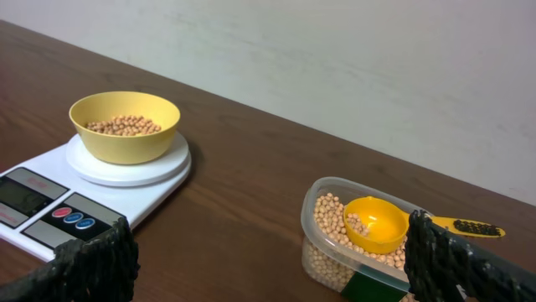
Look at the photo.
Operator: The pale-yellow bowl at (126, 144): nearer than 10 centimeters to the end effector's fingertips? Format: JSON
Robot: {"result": false}
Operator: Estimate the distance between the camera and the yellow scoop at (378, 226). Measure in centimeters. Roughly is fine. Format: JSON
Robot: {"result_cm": 31}
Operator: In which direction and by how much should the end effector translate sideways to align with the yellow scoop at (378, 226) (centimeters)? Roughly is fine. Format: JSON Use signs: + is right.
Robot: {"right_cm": 13}
